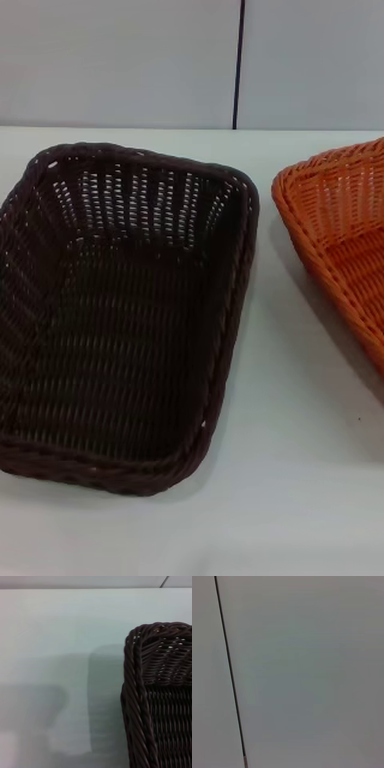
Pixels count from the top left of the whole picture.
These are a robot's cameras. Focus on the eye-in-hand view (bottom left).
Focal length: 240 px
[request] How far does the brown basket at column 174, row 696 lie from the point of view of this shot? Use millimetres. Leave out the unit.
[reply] 339
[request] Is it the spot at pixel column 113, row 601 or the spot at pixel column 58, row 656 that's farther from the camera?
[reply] spot at pixel column 113, row 601
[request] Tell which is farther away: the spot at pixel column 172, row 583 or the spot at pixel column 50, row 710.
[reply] spot at pixel column 172, row 583
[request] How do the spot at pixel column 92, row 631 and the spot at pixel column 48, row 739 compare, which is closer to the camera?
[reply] spot at pixel column 48, row 739
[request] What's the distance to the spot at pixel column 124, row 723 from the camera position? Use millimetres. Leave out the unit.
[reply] 297
